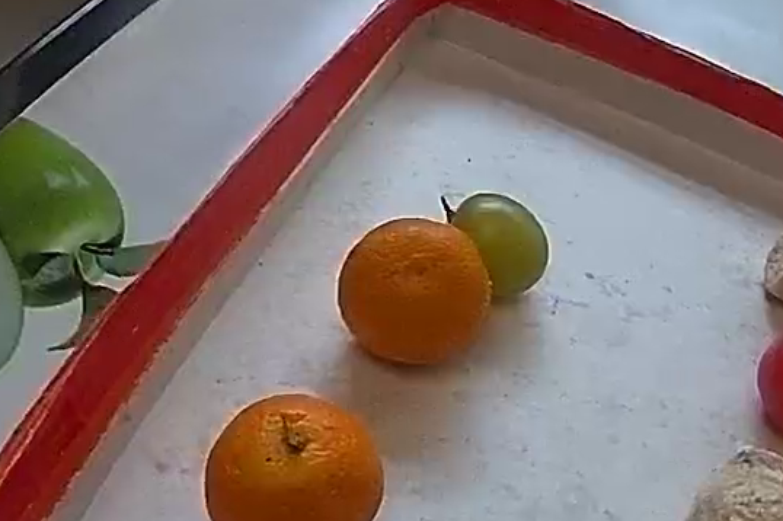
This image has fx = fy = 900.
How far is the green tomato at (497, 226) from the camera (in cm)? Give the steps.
Physical size ≈ 2.9 cm
Edges: (477, 192), (533, 287)
Size in pixels = √((533 - 477)² + (287 - 192)²) = 110 px
Depth = focal length × physical size / size in pixels = 900 × 2.9 / 110 = 23.7 cm
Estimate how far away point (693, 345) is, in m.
0.248
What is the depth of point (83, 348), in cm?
16.7
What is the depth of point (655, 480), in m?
0.217
